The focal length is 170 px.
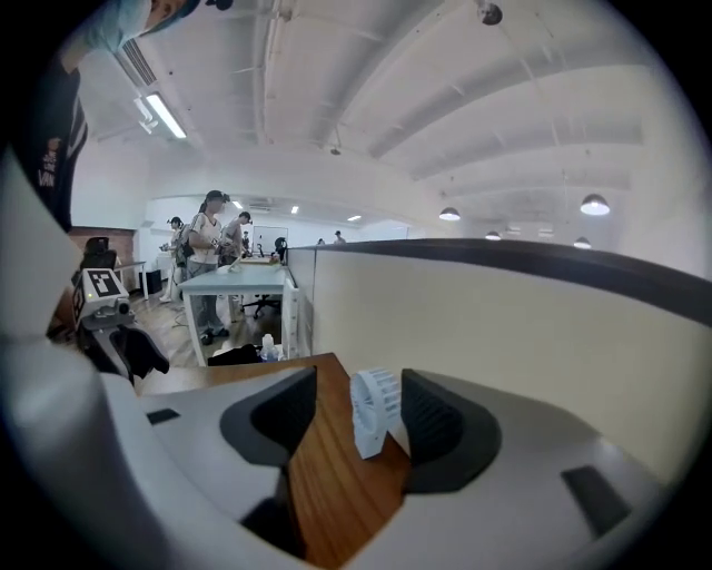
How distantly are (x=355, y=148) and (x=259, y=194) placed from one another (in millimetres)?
2581

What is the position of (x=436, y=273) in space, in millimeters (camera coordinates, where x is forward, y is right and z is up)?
(150, 74, 12)

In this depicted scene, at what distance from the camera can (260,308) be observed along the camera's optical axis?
2.528 meters

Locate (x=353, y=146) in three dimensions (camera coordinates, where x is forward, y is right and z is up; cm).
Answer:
(336.0, -13.0, 335.8)

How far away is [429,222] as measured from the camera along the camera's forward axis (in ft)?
16.074

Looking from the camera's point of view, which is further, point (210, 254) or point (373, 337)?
point (210, 254)

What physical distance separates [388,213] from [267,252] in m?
3.869

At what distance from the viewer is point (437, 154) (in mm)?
3159

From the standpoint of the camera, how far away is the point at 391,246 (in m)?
0.215

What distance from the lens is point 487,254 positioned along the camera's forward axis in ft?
0.353

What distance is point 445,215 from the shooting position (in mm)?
3588

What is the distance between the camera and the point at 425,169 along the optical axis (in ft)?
12.529

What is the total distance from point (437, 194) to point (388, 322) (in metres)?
5.972

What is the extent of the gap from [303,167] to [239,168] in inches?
58.34

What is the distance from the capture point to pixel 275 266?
1.710m

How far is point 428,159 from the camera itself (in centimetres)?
343.5

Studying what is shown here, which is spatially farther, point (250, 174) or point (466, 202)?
point (466, 202)

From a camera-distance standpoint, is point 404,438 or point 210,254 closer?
point 404,438

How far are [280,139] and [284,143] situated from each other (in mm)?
134

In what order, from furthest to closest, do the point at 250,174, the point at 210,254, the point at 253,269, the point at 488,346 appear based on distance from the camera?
the point at 250,174
the point at 253,269
the point at 210,254
the point at 488,346

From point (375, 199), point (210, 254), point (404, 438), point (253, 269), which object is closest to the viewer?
point (404, 438)

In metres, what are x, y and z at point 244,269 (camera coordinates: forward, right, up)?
(1.544, -1.189, 0.164)

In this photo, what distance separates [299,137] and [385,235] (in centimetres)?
388.4
